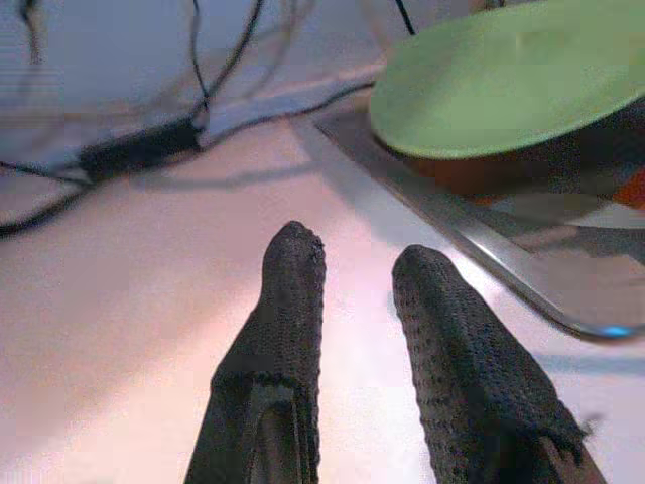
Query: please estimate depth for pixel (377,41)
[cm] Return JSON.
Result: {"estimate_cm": 53.9}
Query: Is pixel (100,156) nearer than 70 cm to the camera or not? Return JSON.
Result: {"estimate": true}
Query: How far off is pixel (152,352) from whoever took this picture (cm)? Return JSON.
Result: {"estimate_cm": 20.9}
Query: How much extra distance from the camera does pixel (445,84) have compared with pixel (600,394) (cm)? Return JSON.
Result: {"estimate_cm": 19.5}
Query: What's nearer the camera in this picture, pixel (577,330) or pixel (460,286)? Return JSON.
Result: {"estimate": "pixel (460,286)"}
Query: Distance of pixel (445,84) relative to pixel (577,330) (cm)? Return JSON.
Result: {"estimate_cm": 24.5}
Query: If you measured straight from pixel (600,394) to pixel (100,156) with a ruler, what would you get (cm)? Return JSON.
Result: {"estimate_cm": 49.3}
